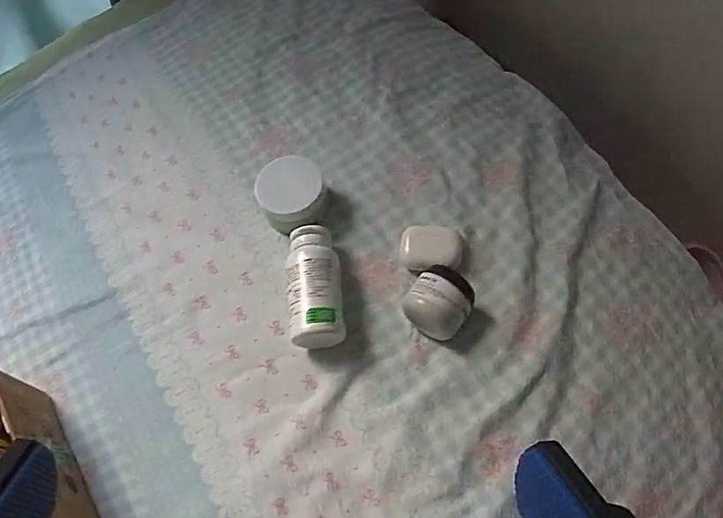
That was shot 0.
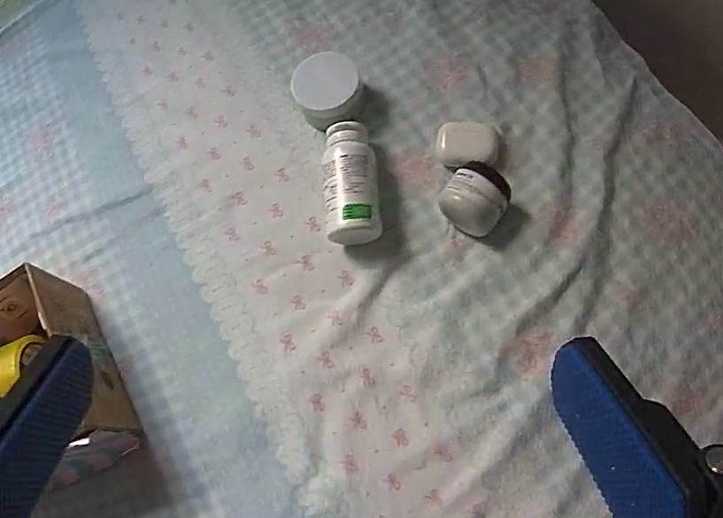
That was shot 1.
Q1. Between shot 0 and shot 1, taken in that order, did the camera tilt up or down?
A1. Down.

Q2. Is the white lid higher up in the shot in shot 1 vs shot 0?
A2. Yes.

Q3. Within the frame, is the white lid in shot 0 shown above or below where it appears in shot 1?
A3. Below.

